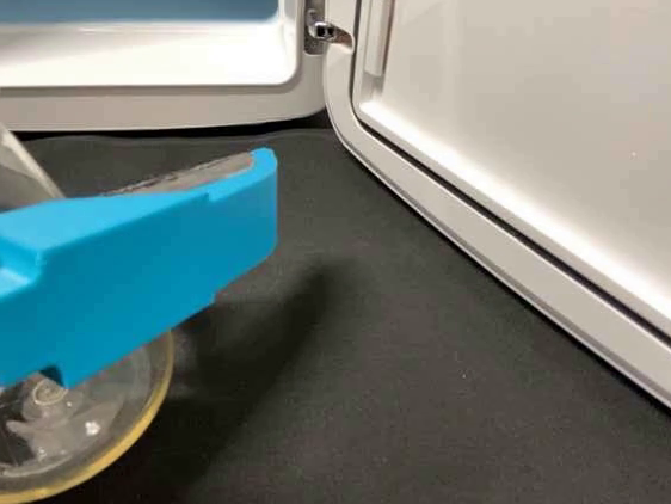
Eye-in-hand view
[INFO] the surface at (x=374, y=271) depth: 22.2 cm
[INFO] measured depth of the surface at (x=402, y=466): 16.0 cm
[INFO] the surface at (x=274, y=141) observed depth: 29.4 cm
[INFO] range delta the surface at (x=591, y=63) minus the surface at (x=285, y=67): -12.9 cm
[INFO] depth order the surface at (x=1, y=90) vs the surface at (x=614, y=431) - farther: The surface at (x=1, y=90)
